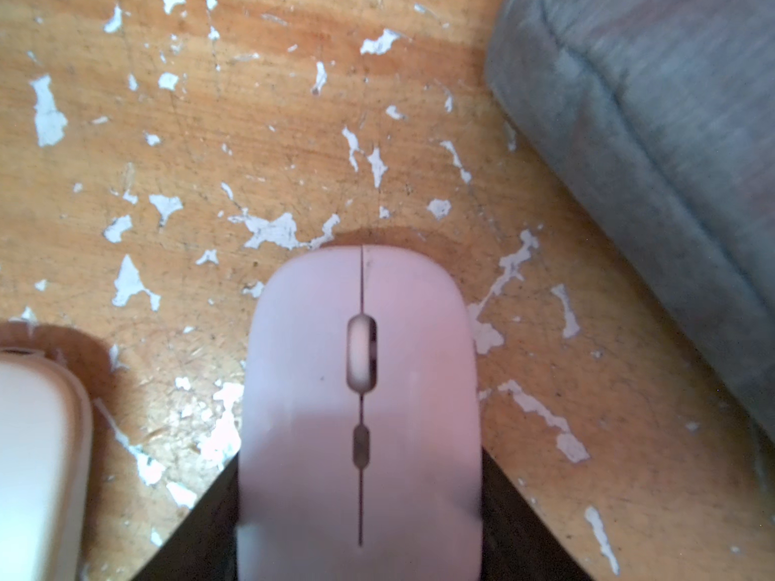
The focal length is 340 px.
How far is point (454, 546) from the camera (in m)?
0.066
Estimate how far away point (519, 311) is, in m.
0.099
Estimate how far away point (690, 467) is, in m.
0.097
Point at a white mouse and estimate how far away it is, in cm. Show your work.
Pixel: (360, 454)
Edge pixels: (243, 413), (478, 413)
Apparent size = 478 − 243 = 235 px
Real size ≈ 4.9 cm
Depth = focal length × real size ÷ apparent size = 340 × 4.9 ÷ 235 = 7.1 cm
